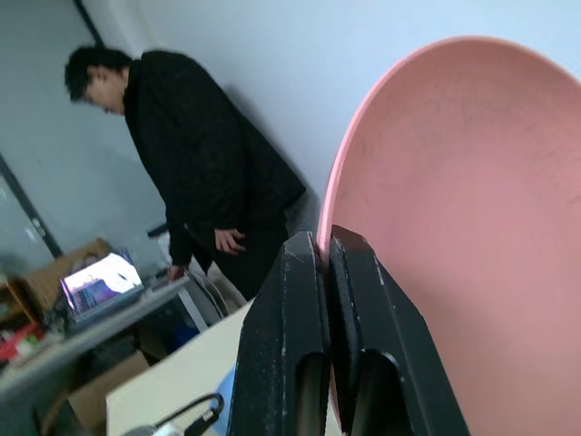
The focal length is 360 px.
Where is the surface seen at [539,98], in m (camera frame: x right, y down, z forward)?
(0.111, -0.053, 0.156)

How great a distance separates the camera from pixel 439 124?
0.140m

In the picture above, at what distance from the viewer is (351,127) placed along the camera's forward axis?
101 millimetres

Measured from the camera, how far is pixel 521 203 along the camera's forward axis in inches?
6.16

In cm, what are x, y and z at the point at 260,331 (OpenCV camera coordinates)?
(-0.5, 2.0, 6.4)

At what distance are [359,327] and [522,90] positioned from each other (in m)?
0.147

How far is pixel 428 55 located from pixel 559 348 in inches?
4.86

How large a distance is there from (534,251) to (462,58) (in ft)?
0.282

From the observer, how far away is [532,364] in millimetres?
134

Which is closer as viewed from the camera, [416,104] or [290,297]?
[290,297]

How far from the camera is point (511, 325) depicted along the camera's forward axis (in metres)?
0.137

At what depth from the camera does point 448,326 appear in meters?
0.127

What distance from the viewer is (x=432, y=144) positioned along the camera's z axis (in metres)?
0.139

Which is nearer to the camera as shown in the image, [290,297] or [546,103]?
[290,297]

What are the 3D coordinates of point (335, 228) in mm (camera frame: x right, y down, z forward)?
(12, 2, 90)

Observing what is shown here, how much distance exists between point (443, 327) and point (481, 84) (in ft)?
0.325

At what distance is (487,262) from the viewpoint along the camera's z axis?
5.61 inches

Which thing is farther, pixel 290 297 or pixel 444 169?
pixel 444 169

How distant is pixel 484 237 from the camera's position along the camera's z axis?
0.475 ft

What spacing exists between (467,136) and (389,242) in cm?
6.2

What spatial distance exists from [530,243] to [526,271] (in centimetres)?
1.3
